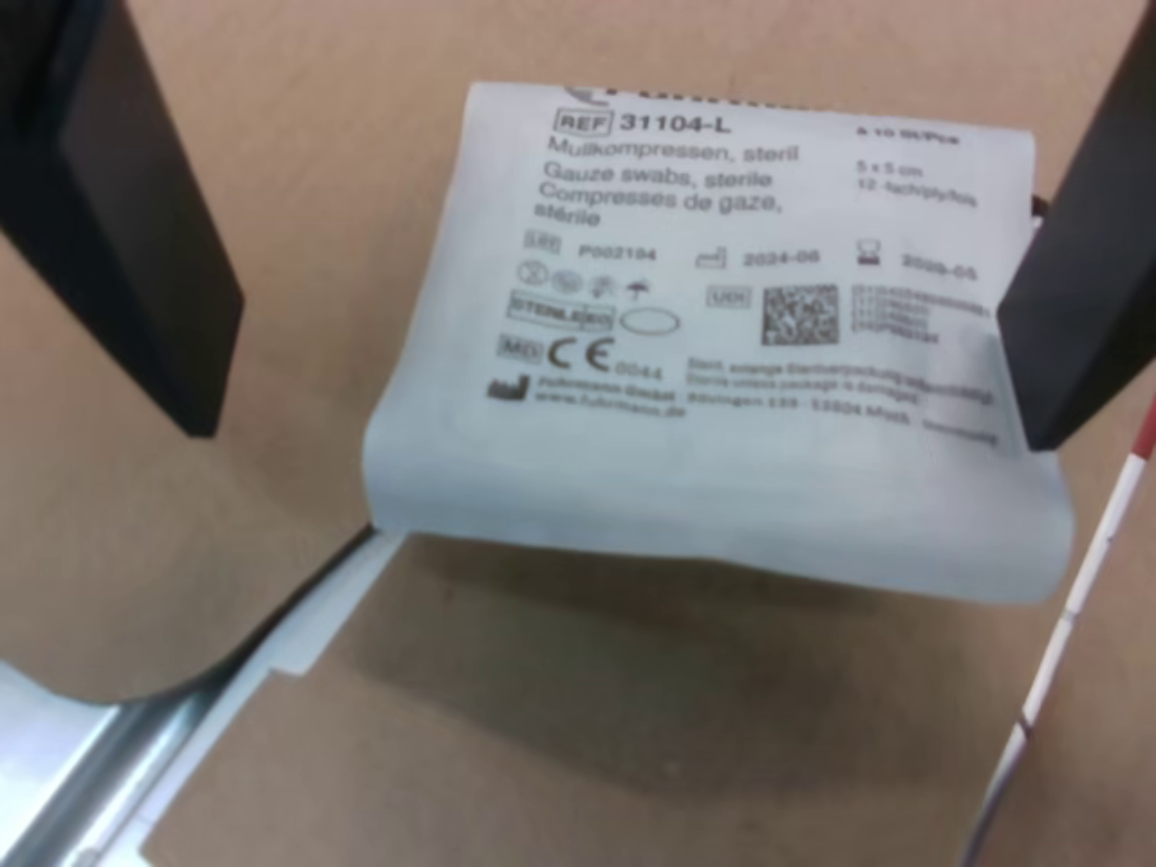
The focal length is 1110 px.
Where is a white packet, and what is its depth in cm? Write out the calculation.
Position in the image: (705, 335)
Edges: (421, 295), (1006, 366)
Size in the image = sqrt((1006 - 421)**2 + (366 - 295)**2) = 589 px
Physical size ~ 6.2 cm
Distance from the camera = focal length * physical size / size in the image = 1110 * 6.2 / 589 = 11.7 cm
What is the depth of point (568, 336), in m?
0.118
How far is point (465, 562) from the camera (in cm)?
13.7
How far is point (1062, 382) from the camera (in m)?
0.101
